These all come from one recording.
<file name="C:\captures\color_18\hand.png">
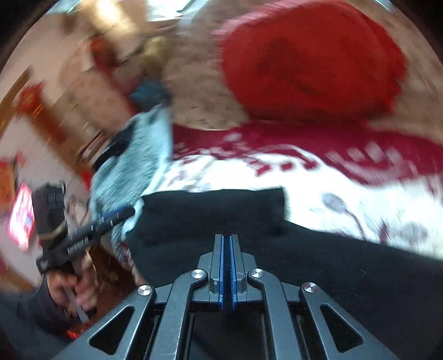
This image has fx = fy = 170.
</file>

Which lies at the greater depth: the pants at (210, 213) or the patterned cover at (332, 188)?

the pants

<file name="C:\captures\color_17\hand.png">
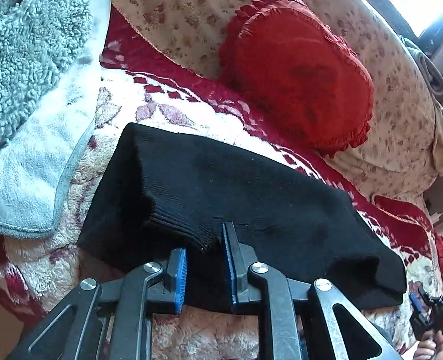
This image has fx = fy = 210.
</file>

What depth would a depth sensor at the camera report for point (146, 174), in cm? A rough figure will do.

13 cm

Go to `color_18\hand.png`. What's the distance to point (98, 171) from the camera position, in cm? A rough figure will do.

47 cm

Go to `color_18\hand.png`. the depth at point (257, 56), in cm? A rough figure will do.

25 cm

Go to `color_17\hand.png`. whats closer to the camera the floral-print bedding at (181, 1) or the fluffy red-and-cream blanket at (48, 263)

the fluffy red-and-cream blanket

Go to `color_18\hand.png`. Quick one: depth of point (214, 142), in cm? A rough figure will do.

40 cm

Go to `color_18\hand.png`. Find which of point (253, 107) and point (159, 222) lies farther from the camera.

point (253, 107)

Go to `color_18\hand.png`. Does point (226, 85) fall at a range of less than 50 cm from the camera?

yes

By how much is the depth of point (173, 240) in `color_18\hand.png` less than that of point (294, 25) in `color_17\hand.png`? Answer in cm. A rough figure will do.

12 cm

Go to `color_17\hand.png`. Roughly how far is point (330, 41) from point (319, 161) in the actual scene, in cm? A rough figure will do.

27 cm

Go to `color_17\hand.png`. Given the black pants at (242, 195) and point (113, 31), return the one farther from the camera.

point (113, 31)

